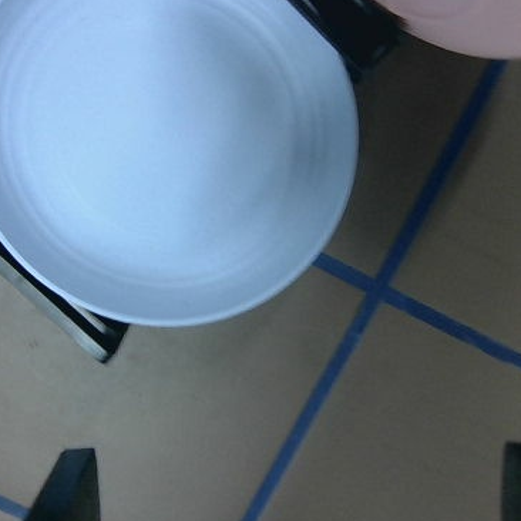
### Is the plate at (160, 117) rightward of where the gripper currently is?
no

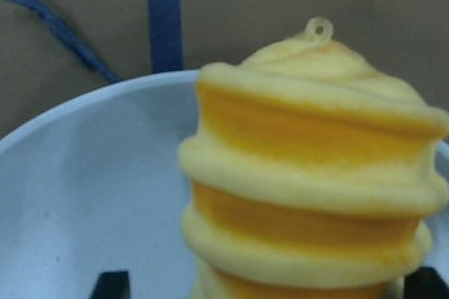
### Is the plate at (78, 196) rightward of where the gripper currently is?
no

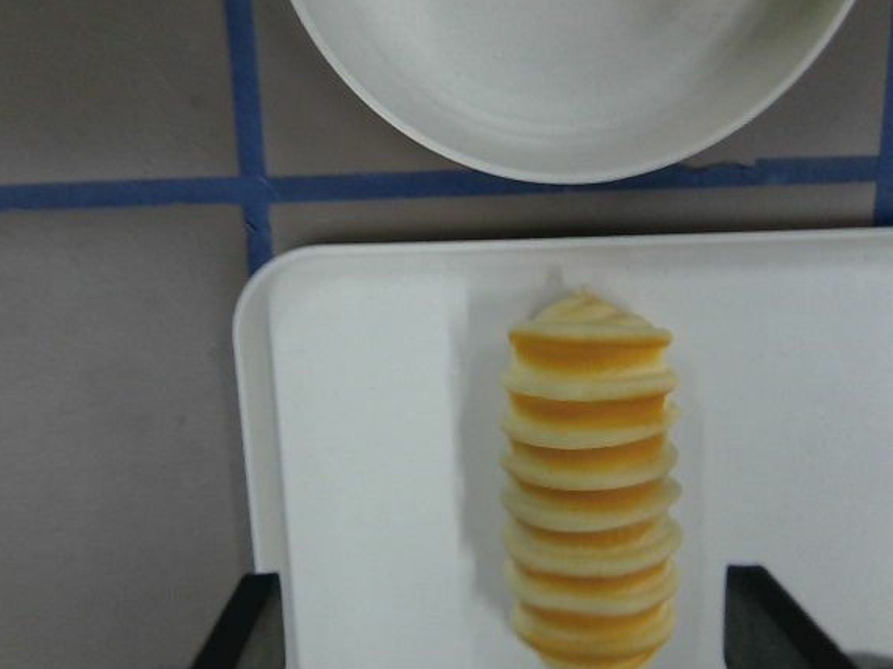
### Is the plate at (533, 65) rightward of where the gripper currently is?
yes

